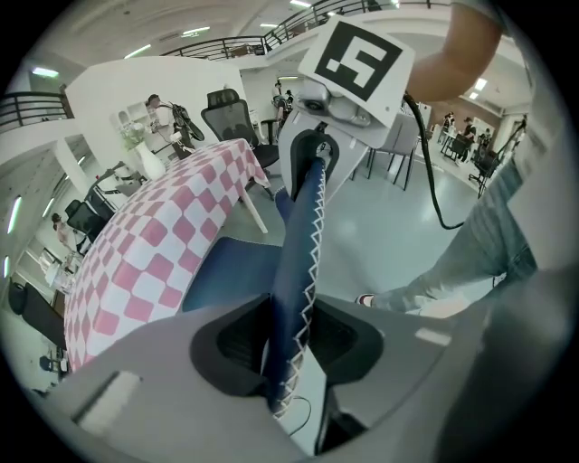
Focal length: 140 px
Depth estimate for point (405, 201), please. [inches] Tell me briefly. The estimated depth of point (405, 201) from the camera is 46.4 inches.
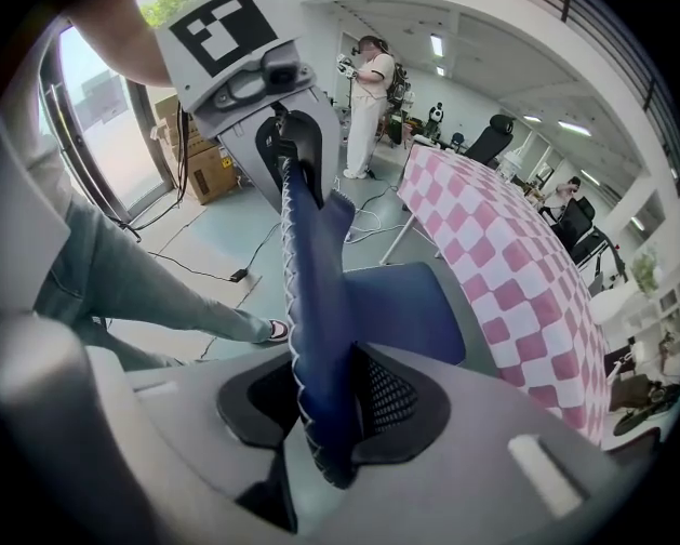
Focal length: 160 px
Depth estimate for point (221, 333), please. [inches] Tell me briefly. The estimated depth of point (221, 333) from the camera is 23.0 inches.
